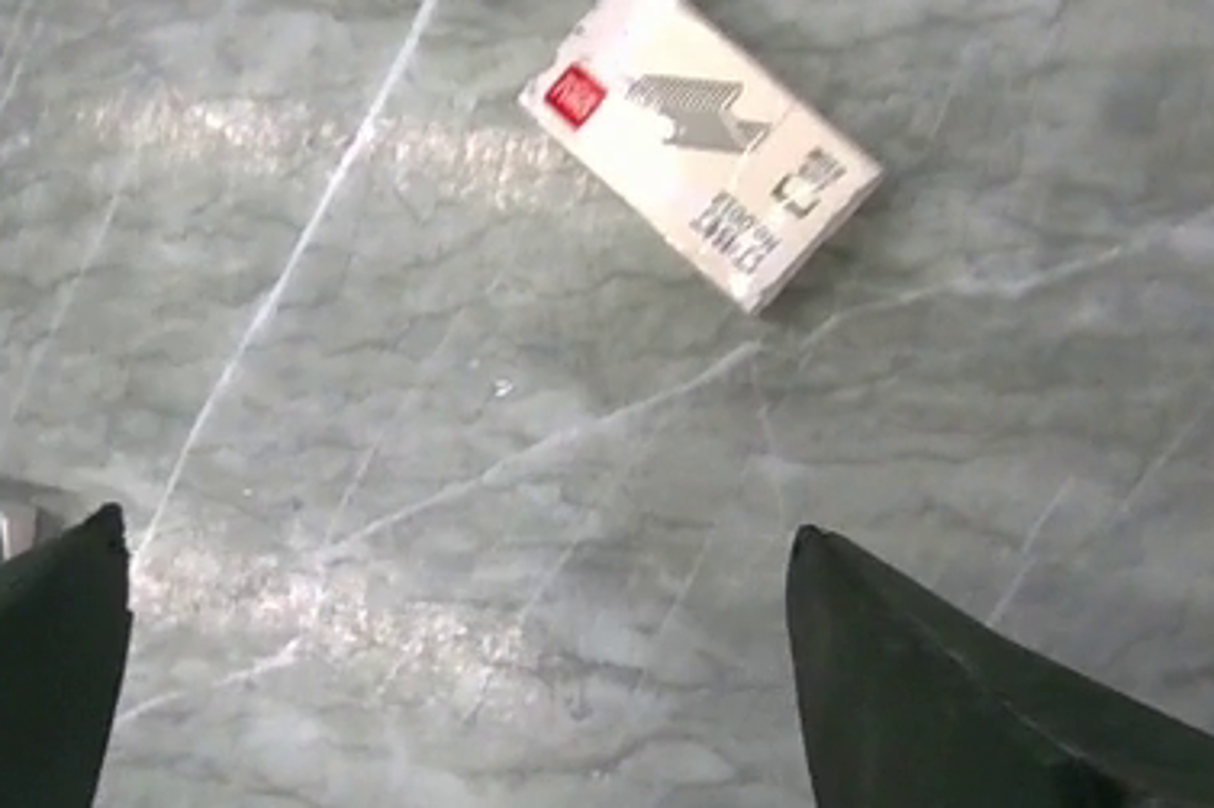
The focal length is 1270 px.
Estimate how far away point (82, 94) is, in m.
0.257
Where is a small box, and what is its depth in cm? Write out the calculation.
Position in the image: (742, 175)
Edge pixels: (575, 34), (819, 243)
Size in the image = √((819 - 575)² + (243 - 34)²) = 321 px
Physical size ≈ 5.4 cm
Distance = focal length × physical size / size in the image = 1270 × 5.4 / 321 = 21.4 cm
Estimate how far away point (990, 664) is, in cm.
9.9
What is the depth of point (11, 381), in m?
0.265
